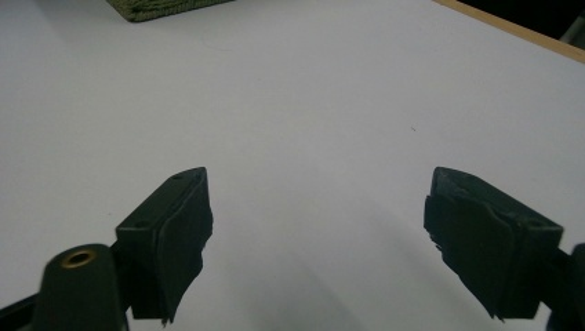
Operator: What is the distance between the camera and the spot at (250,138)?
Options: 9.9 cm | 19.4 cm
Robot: 19.4 cm
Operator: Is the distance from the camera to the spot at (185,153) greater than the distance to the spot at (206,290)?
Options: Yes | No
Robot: Yes
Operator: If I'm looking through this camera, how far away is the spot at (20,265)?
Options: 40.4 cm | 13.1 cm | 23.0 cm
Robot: 13.1 cm
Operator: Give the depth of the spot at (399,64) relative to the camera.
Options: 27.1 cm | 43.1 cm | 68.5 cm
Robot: 27.1 cm
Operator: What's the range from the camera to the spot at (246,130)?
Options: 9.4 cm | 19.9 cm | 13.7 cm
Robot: 19.9 cm
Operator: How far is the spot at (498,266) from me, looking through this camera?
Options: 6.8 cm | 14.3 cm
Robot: 6.8 cm
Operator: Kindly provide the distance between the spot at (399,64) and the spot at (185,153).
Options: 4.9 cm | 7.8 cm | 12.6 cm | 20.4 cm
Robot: 20.4 cm
